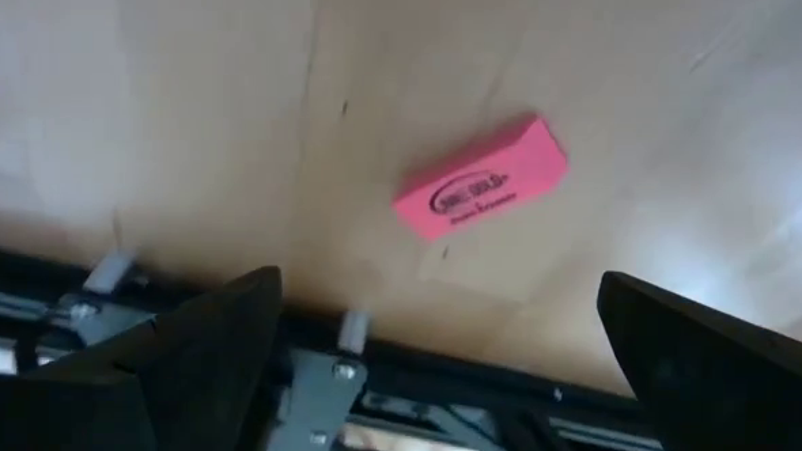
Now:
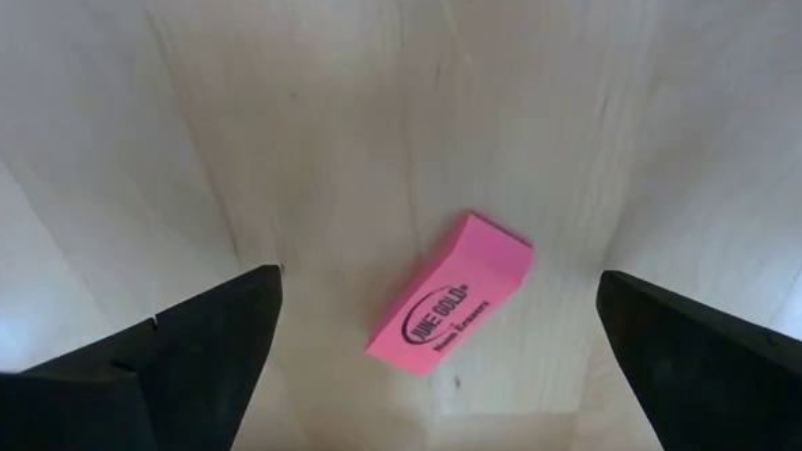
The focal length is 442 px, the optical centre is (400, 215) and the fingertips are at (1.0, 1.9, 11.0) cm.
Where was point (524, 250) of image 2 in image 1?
[560, 159]
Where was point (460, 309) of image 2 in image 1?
[490, 193]
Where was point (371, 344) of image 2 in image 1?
[397, 202]
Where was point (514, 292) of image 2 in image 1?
[541, 193]
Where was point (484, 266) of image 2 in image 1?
[532, 164]
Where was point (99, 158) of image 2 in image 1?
out of view
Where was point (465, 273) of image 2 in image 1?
[512, 166]
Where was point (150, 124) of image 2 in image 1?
out of view
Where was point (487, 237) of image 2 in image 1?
[543, 141]
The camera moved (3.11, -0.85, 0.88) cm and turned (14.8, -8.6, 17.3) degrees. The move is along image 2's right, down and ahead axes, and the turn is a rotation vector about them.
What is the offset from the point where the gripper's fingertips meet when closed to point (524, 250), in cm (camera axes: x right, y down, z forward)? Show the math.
Same point in image 1: (560, 159)
Lens distortion: small
With the camera's turn undone = (560, 159) rotated by (-14.8, 8.6, -17.3) degrees = (628, 214)
Shift in x = 628 − 524 = 104 px
Pixels from centre = 628 − 400 = 228 px
Depth = (focal length × move right − pixels from centre × move ahead) ÷ shift = (442 × 3.11 − 228 × 0.88) ÷ 104 = (1374.62 − 200.64) ÷ 104 = 1173.98 ÷ 104 = 11.3 cm
Right of the camera = (x − centre x) × depth ÷ focal length = (524 − 400) × 11.3 ÷ 442 = 3.2 cm
Down from the camera = (y − centre y) × depth ÷ focal length = (250 − 215) × 11.3 ÷ 442 = 0.9 cm
From the fingertips = (right, down, depth) − fingertips = (3.2, 0.9, 11.3) − (1.0, 1.9, 11.0) = (2.2, -1.0, 0.3) cm
Is that point where the fingertips would close? maybe
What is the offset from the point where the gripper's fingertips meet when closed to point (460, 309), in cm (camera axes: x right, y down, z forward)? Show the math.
Same point in image 1: (490, 193)
Lens distortion: small
With the camera's turn undone = (490, 193) rotated by (-14.8, 8.6, -17.3) degrees = (569, 270)
Shift in x = 569 − 460 = 109 px
Pixels from centre = 569 − 400 = 169 px
Depth = (focal length × move right − pixels from centre × move ahead) ÷ shift = (442 × 3.11 − 169 × 0.88) ÷ 109 = (1374.62 − 148.72) ÷ 109 = 1225.9 ÷ 109 = 11.2 cm
Right of the camera = (x − centre x) × depth ÷ focal length = (460 − 400) × 11.2 ÷ 442 = 1.5 cm
Down from the camera = (y − centre y) × depth ÷ focal length = (309 − 215) × 11.2 ÷ 442 = 2.4 cm
From the fingertips = (right, down, depth) − fingertips = (1.5, 2.4, 11.2) − (1.0, 1.9, 11.0) = (0.5, 0.5, 0.2) cm
Is that point where the fingertips would close? yes
